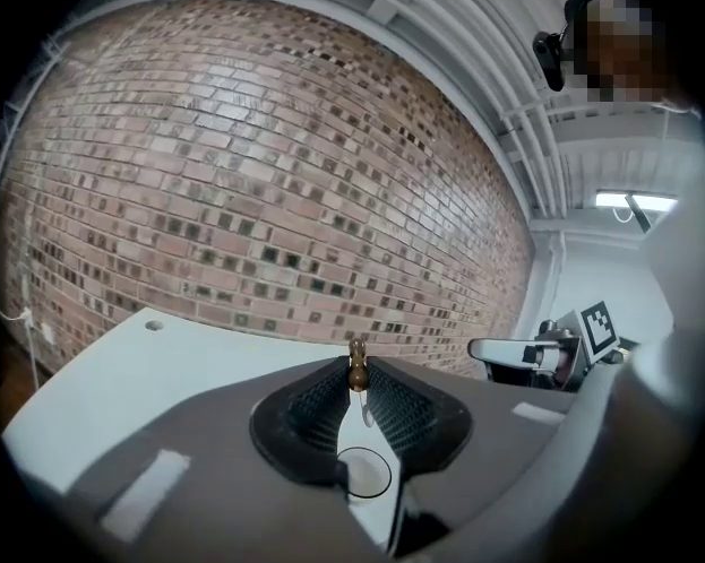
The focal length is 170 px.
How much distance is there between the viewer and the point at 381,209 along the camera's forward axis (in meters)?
0.650

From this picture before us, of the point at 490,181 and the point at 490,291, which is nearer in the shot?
the point at 490,181

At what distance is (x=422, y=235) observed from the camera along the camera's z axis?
769 millimetres

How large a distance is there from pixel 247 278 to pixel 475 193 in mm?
1371

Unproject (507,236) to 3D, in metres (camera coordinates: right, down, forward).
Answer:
(1.489, -0.420, 1.275)

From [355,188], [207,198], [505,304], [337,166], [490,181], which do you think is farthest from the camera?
[505,304]

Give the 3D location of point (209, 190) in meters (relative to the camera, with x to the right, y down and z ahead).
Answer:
(-0.432, -0.273, 0.388)

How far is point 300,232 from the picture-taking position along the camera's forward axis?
0.539 m

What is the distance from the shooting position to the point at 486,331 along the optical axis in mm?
1397

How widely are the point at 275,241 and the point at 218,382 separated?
0.421 meters

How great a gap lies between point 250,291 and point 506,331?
283.5 cm

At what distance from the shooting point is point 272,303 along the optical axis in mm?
545

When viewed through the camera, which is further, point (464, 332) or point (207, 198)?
point (464, 332)

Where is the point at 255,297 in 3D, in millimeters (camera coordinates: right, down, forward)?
(-320, 55, 517)

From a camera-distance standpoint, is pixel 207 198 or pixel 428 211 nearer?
pixel 207 198

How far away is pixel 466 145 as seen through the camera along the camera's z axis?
818 mm

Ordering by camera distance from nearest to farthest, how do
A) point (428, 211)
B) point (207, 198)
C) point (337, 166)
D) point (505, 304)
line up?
point (207, 198)
point (337, 166)
point (428, 211)
point (505, 304)

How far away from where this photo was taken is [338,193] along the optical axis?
56.5 cm

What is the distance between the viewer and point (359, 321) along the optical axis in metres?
0.710

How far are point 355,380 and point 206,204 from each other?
0.607 m

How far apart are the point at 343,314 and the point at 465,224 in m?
0.916

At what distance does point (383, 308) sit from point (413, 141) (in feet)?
2.644

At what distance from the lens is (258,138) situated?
0.408 m
